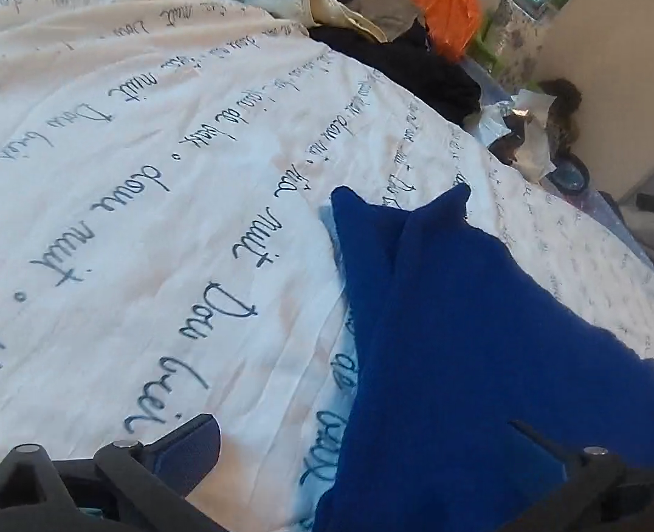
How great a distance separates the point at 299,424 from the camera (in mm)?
168

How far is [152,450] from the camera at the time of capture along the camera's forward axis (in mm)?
102

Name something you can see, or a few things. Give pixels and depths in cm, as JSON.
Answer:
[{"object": "orange bag", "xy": [447, 0], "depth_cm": 123.8}, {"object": "sheet", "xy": [82, 225], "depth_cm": 17.7}]

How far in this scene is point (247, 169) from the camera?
267mm

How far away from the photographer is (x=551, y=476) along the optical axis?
0.10m

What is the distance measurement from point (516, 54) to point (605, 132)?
30.66 inches

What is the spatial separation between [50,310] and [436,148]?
434 millimetres

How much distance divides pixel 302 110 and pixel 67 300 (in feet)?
0.90

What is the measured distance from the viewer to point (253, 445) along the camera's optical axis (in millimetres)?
152

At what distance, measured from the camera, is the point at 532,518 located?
2.49 inches

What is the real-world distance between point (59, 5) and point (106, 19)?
0.157 feet

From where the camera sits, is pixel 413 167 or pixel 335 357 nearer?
pixel 335 357

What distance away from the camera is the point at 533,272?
0.41 m

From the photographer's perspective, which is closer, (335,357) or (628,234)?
(335,357)

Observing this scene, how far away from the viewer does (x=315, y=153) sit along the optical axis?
12.93 inches

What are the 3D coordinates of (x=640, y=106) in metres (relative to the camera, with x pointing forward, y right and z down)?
(2.095, 1.802, -1.013)

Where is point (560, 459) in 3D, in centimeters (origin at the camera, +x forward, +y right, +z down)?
(9.4, 5.7, 4.7)
